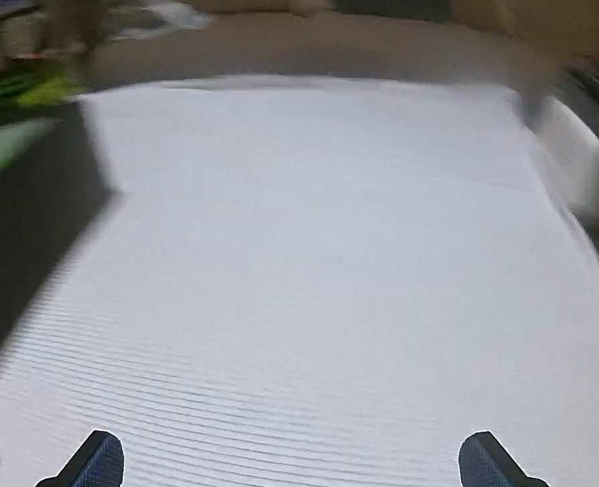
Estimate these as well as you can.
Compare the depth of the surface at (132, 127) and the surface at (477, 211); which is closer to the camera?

the surface at (477, 211)

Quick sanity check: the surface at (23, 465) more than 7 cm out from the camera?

yes

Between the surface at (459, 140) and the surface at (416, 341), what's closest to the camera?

the surface at (416, 341)

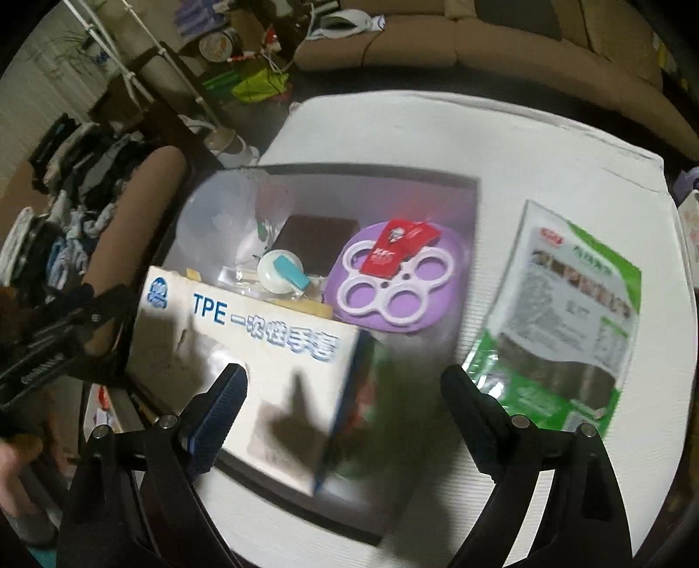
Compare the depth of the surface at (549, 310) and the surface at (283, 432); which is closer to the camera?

the surface at (283, 432)

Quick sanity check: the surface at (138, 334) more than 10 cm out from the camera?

yes

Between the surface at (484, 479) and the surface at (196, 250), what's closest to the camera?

the surface at (484, 479)

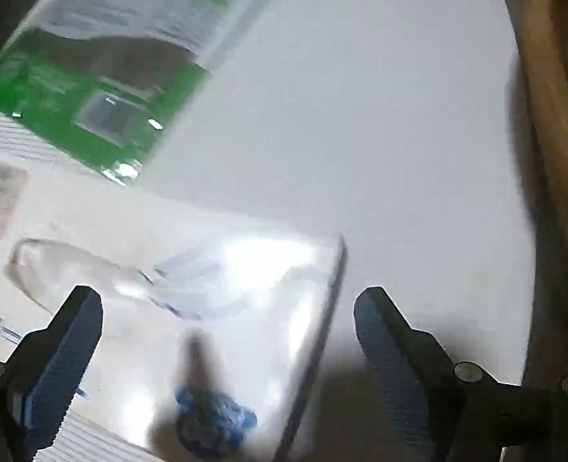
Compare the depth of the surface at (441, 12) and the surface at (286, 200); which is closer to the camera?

the surface at (286, 200)

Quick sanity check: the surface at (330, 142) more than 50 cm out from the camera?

no

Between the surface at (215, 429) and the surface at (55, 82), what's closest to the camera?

the surface at (215, 429)

